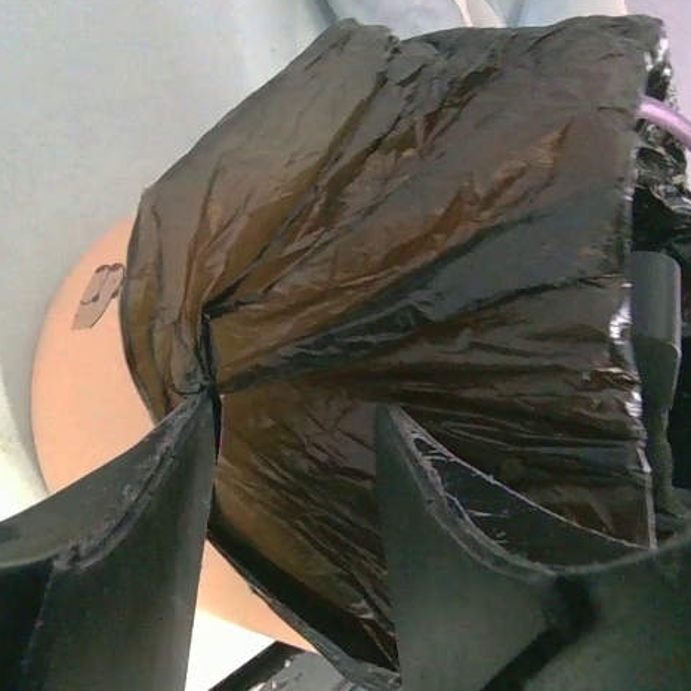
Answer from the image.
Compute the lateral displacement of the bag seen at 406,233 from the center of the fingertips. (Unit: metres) right by 0.026 m
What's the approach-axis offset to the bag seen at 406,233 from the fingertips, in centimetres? 2.8 cm
